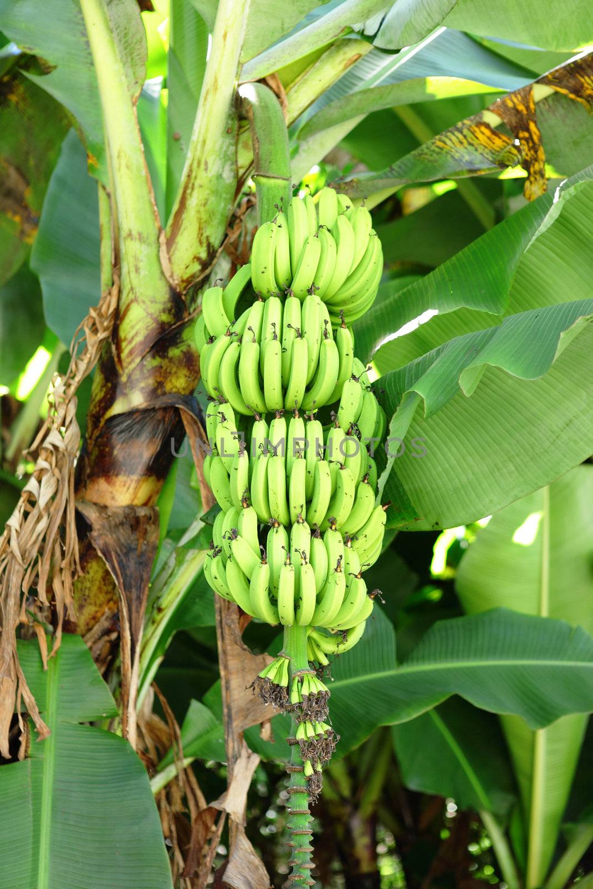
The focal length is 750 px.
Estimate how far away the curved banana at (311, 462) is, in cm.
101.3
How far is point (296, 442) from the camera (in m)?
1.017
